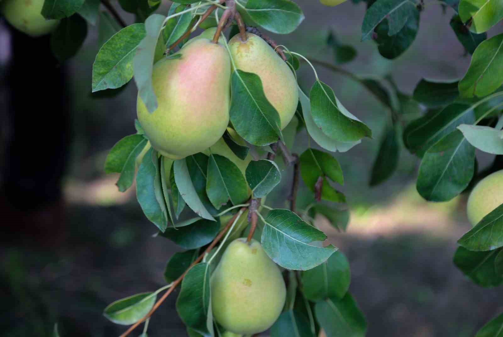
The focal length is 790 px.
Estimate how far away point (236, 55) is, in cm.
64.7
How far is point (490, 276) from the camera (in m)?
0.831
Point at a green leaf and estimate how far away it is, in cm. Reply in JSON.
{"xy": [148, 61], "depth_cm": 57.2}
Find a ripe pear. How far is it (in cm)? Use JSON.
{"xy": [189, 100], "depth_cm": 60.8}
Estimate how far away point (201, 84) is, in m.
0.612
